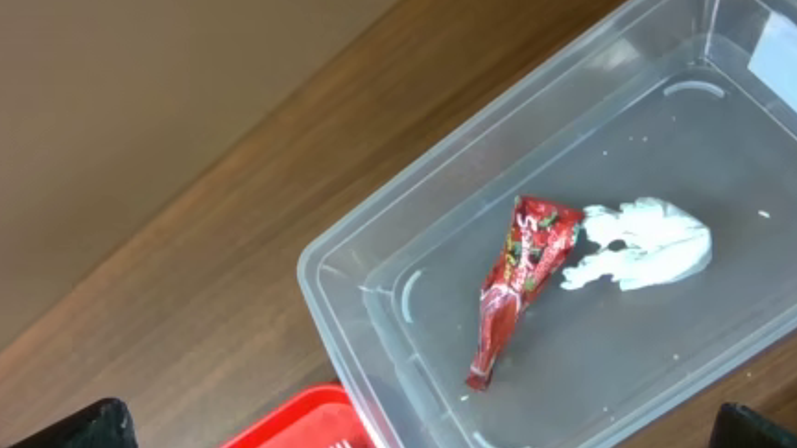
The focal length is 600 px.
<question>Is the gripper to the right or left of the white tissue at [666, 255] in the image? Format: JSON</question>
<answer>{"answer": "left"}</answer>
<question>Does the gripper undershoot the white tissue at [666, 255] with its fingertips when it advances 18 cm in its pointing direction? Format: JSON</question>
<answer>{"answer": true}</answer>
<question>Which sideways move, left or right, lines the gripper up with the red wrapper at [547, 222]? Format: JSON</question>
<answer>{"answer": "right"}</answer>
